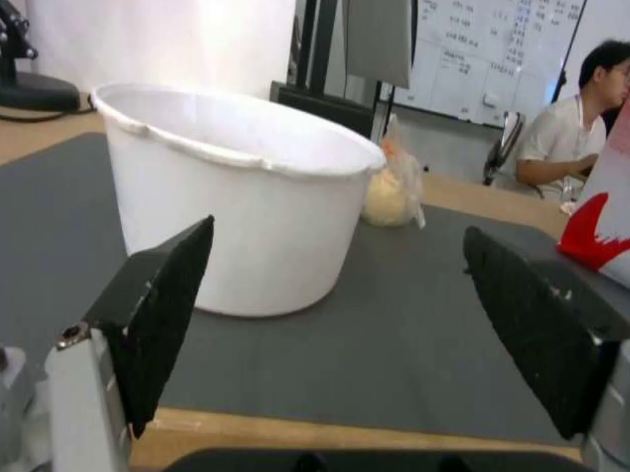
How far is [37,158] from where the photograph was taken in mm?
379

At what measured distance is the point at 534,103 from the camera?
9.799 ft

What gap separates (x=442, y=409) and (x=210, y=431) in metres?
0.145

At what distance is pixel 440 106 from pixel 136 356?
10.391ft

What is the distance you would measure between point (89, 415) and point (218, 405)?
134 millimetres

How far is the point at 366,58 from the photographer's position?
6.170 ft

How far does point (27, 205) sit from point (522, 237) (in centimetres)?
67.4

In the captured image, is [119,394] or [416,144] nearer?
[119,394]

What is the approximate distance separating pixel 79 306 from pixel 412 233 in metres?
0.383

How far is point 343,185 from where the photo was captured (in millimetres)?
225

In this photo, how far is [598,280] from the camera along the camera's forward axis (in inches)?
18.64

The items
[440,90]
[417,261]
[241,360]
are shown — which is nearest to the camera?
[241,360]

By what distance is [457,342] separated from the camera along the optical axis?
27.5cm

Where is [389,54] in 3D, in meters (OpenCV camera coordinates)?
(0.402, -0.734, 1.754)

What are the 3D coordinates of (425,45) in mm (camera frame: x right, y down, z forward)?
(930, -1205, 2746)

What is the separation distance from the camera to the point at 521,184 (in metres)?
1.986

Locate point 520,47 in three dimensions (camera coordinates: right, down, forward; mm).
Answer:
(1790, -1234, 2823)

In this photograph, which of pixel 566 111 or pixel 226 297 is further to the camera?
pixel 566 111

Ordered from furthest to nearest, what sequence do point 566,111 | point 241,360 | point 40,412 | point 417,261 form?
point 566,111
point 417,261
point 241,360
point 40,412

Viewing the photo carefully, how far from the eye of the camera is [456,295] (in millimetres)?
338

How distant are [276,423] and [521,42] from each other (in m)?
3.460

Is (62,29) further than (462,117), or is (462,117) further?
(462,117)

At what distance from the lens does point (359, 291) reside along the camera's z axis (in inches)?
12.04
